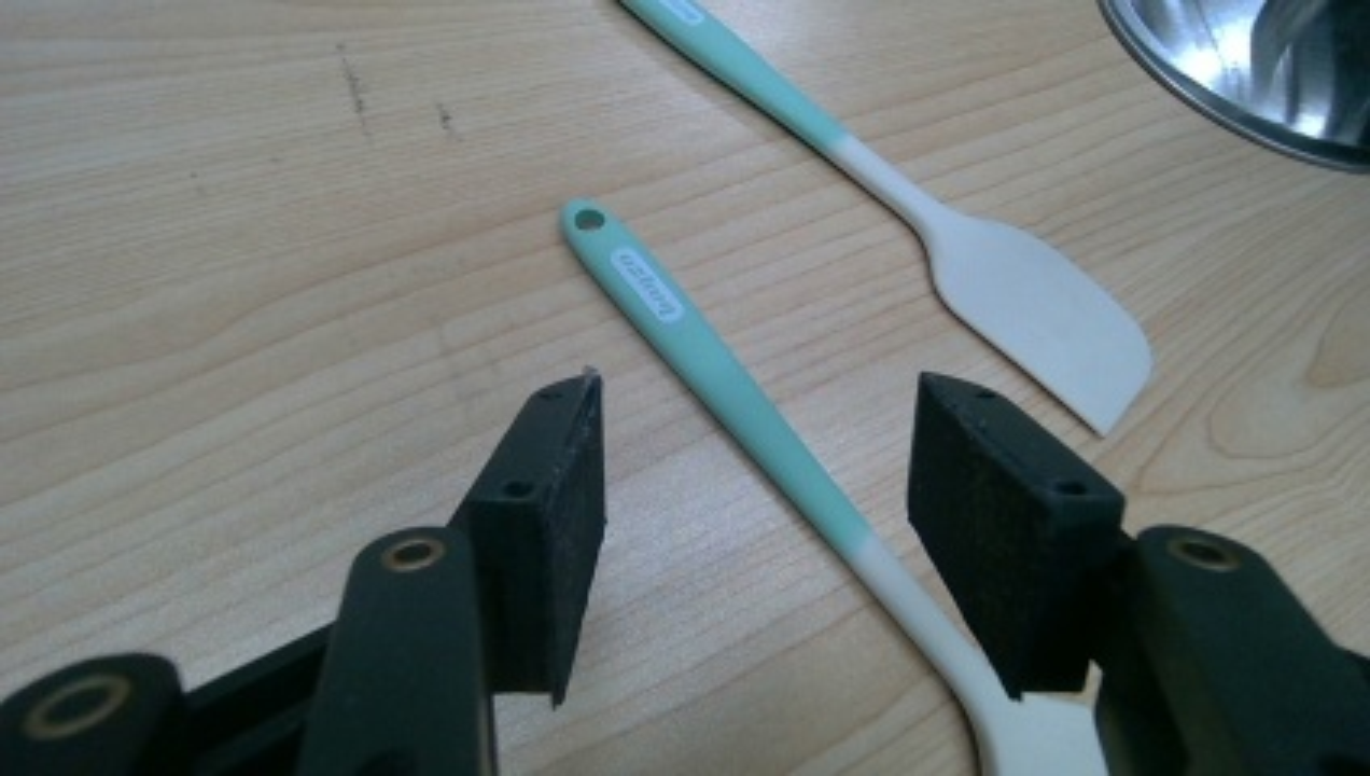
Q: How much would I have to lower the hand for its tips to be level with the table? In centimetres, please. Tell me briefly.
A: The tool tip's height over the table is 4.4 cm.
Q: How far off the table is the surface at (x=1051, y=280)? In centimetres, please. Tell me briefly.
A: The surface at (x=1051, y=280) is 0.0 cm above the table.
